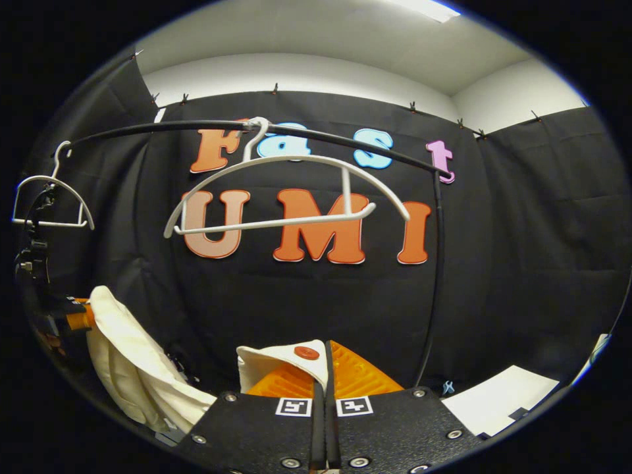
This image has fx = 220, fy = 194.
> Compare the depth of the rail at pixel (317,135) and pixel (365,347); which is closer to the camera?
the rail at pixel (317,135)
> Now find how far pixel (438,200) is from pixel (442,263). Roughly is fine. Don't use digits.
seven inches
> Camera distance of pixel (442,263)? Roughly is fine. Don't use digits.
seventeen inches
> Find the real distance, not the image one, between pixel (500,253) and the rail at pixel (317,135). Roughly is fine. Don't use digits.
fifty-one inches
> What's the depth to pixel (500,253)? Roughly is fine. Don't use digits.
thirty-six inches
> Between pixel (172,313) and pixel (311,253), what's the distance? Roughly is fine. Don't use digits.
thirty inches
